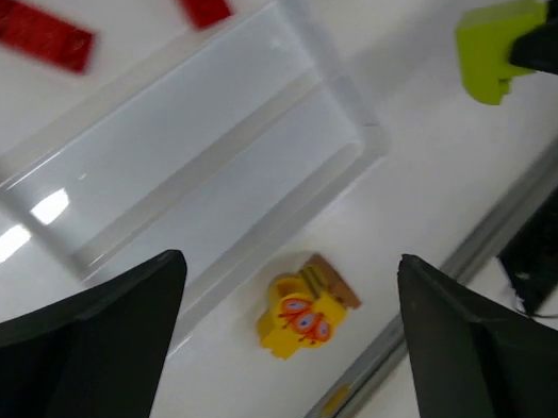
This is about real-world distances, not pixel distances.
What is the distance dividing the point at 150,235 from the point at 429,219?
292 millimetres

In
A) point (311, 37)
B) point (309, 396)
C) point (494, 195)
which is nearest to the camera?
point (311, 37)

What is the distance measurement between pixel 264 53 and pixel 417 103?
175mm

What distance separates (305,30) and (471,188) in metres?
0.264

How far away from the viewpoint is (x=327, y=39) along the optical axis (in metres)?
0.347

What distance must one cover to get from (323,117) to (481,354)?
0.332 meters

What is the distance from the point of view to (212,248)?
358mm

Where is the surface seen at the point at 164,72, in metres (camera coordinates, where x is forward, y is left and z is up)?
(0.331, 0.089, 0.106)

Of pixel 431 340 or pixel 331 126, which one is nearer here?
pixel 431 340

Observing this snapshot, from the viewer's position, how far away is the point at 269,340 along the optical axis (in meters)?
0.358

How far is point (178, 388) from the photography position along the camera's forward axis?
361mm

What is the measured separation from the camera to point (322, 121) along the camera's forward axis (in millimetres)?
388

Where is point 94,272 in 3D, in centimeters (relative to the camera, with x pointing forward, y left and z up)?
(32.3, 14.0, -4.8)

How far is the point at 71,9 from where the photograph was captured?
305 millimetres

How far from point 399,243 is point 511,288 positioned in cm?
18.8

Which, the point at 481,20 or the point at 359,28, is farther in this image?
the point at 359,28

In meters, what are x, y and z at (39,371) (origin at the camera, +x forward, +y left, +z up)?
(0.073, 0.041, -0.028)

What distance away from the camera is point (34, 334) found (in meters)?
0.077

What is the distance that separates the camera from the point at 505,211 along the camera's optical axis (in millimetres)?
500

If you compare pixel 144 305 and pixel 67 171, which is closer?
pixel 144 305

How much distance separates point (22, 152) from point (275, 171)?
0.190 metres

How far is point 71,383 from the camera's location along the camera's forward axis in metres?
0.082

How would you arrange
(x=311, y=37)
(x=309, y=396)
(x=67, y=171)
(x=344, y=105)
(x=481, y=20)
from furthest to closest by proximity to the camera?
(x=309, y=396), (x=344, y=105), (x=311, y=37), (x=67, y=171), (x=481, y=20)
